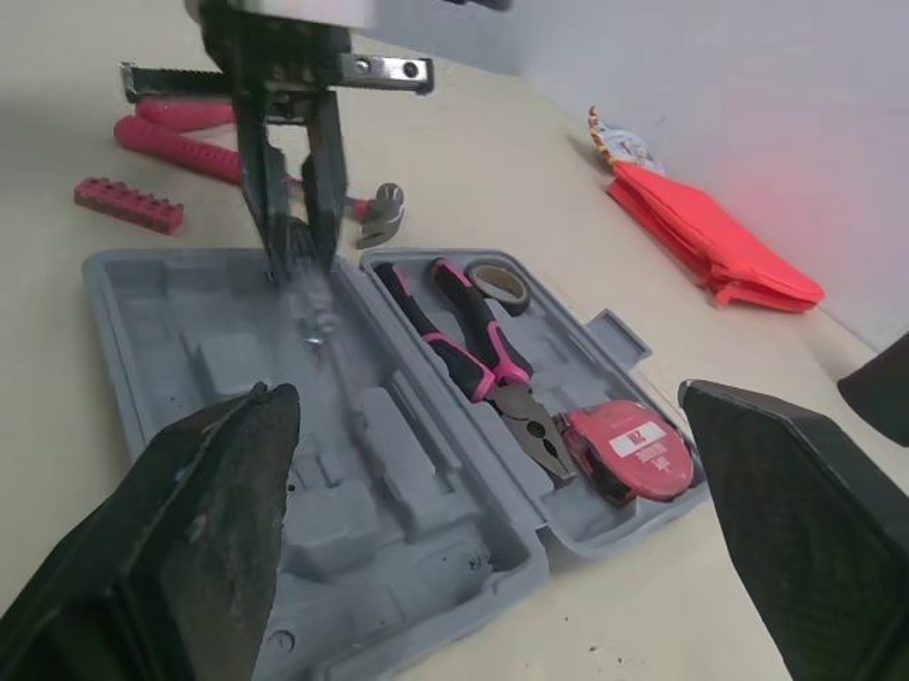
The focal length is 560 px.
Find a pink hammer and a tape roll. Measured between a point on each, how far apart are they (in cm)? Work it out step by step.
Pink hammer: pixel (182, 148), depth ≈ 33.0 cm
Tape roll: pixel (496, 284), depth ≈ 34.6 cm
Gap across the image ≈ 20.5 cm
Depth gap = 34.6 - 33.0 = 1.6 cm
Distance = √(gap across the image² + depth gap²) = √(20.5² + 1.6²) = 20.6 cm
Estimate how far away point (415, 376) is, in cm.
24.2
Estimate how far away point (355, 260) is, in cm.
32.7
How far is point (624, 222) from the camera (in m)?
0.57
